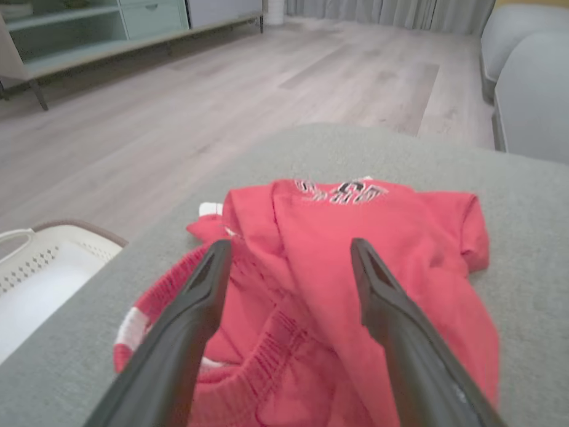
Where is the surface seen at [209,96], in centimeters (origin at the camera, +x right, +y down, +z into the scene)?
(-35.4, -55.1, 144.0)

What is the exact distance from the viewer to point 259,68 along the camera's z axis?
1788 mm

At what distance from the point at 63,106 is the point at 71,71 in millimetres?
541

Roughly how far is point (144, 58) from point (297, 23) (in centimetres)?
170.7

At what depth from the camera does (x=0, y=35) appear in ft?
3.679

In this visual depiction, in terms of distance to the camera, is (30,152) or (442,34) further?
(442,34)

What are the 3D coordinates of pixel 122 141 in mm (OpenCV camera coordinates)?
(-587, -260, 1101)

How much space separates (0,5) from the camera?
1.120 meters

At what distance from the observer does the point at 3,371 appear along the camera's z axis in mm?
154

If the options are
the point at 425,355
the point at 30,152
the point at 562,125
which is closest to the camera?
the point at 425,355

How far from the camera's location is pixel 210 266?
0.303 ft

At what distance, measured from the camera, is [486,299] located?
15.7 centimetres

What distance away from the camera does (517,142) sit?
30.14 inches

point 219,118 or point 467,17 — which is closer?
point 219,118

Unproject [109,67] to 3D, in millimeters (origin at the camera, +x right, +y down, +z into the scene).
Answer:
(-1033, -862, 1790)

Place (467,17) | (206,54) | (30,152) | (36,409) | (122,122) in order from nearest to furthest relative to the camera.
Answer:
(36,409) < (30,152) < (122,122) < (206,54) < (467,17)

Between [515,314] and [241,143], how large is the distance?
1.024 meters

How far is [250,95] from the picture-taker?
1458 millimetres

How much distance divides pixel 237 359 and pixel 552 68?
1.050 meters

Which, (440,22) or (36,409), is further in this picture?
(440,22)

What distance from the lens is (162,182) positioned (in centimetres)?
91.0

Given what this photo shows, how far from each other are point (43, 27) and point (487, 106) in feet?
6.624

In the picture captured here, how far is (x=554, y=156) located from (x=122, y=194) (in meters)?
1.027
